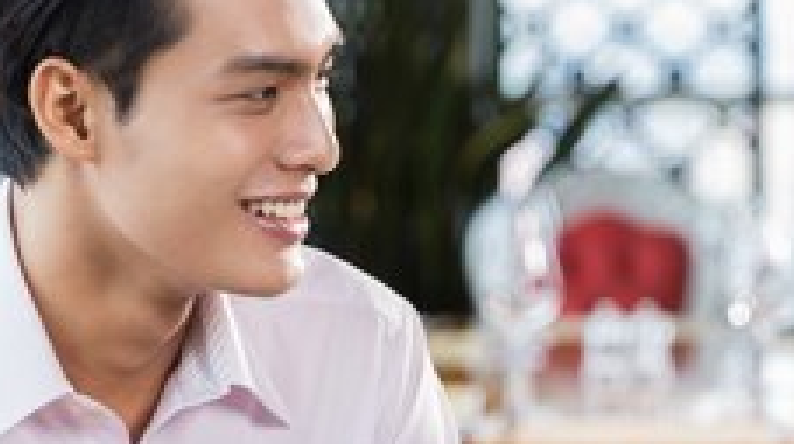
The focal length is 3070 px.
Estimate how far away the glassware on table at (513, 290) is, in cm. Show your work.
Edges: (509, 197), (518, 418)
True span ~ 32.4 cm
Span in the image = sqrt((518 - 509)**2 + (418 - 197)**2) = 221 px
Depth = focal length * true span / span in the image = 3070 * 32.4 / 221 = 450.1 cm
